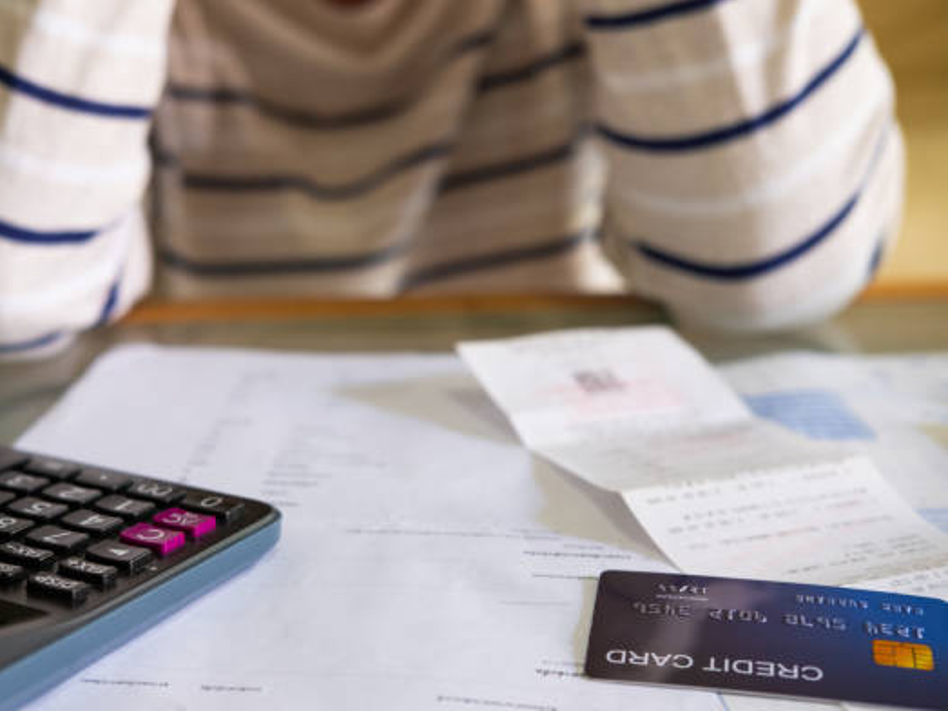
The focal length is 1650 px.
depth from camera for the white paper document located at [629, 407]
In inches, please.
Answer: 20.6
